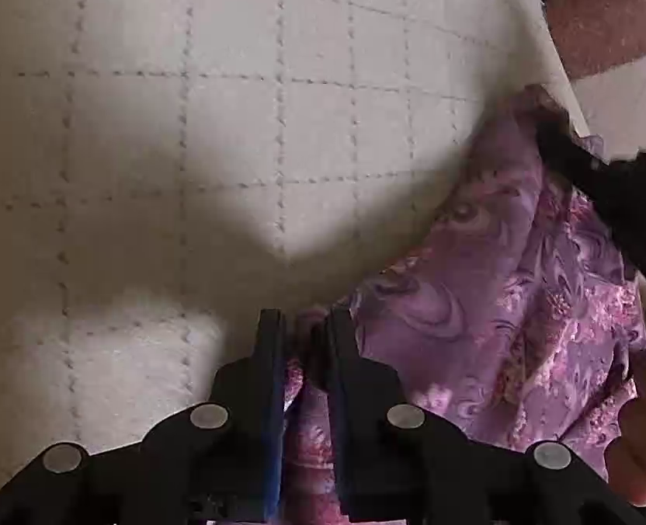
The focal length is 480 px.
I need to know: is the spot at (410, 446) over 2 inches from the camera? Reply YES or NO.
YES

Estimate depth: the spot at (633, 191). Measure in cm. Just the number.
15.3

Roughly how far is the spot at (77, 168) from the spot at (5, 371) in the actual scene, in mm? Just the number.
59

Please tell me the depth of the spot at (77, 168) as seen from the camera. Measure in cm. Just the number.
11.4

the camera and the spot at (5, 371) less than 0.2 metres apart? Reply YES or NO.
YES

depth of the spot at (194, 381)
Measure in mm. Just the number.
143

